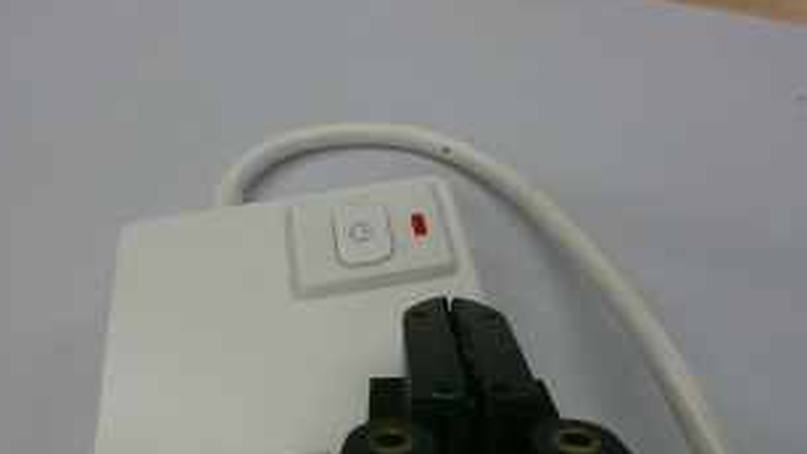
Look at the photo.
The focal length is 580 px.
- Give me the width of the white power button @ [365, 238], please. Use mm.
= 13
